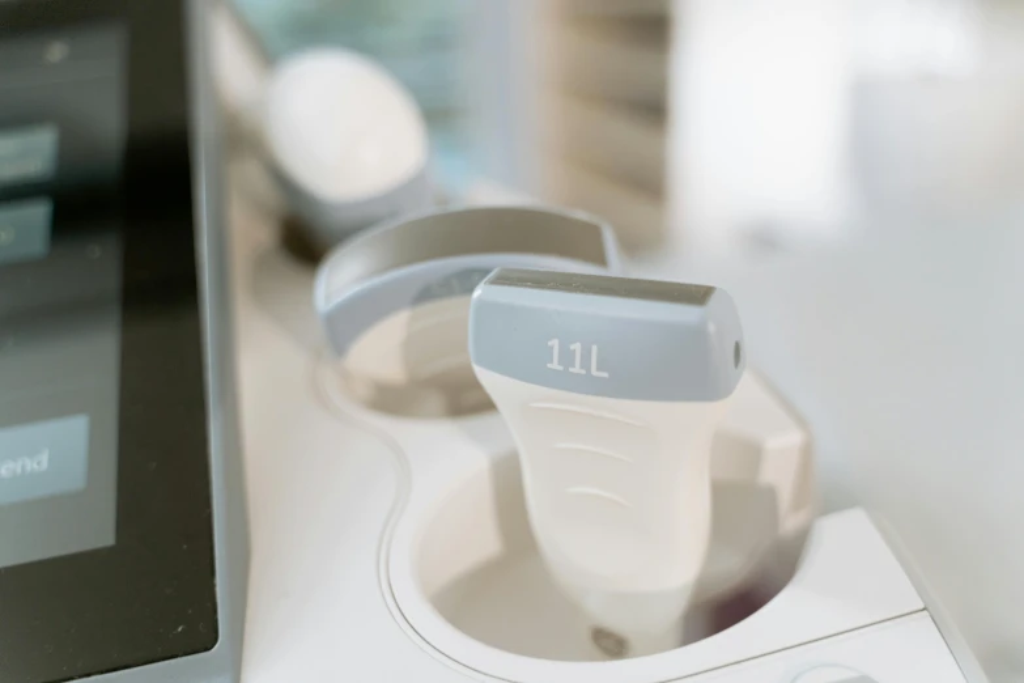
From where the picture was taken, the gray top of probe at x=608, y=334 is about 25 centimeters away.
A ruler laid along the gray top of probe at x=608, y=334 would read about 5 centimeters.
